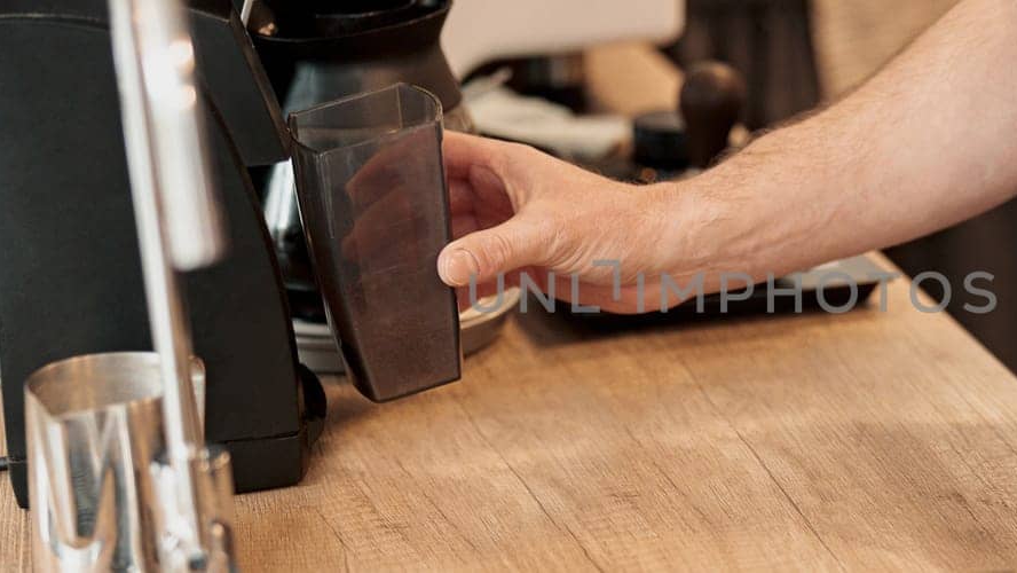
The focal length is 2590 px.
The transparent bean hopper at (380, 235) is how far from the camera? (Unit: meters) About 1.410 meters.
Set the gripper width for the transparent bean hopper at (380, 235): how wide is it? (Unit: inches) Around 3.0 inches across.
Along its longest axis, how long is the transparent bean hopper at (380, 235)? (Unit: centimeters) 16.5 centimeters, roughly.
